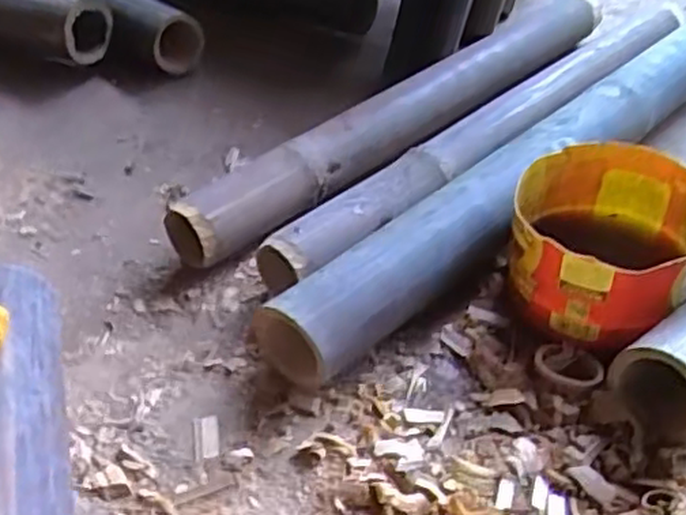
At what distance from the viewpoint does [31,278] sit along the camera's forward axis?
1.920 ft

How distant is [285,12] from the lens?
3.390ft

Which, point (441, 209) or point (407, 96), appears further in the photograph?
point (407, 96)

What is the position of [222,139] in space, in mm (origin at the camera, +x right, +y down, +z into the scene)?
(-126, -123, 815)

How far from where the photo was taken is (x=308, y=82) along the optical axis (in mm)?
974

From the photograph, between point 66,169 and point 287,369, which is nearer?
point 287,369

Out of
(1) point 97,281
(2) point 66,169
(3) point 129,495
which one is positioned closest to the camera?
(3) point 129,495

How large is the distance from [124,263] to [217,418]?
0.205m

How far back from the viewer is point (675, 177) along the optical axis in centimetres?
61.0

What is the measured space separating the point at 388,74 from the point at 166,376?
0.407 meters

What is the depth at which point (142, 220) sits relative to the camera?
738 mm

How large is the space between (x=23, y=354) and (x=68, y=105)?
1.592ft

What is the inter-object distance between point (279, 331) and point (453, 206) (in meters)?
0.171

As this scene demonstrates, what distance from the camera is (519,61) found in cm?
79.2

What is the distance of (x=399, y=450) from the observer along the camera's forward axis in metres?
0.532

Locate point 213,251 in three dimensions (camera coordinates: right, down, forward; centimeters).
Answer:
(-11.0, -0.5, 66.1)

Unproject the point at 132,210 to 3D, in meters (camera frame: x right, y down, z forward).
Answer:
(-0.203, -0.045, 0.749)

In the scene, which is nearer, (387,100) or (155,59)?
(387,100)

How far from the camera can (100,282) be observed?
2.257ft

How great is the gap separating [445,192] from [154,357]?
267mm

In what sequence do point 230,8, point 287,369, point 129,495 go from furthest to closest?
point 230,8
point 287,369
point 129,495

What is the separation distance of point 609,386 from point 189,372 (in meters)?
0.307

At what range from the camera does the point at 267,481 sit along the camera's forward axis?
1.718ft
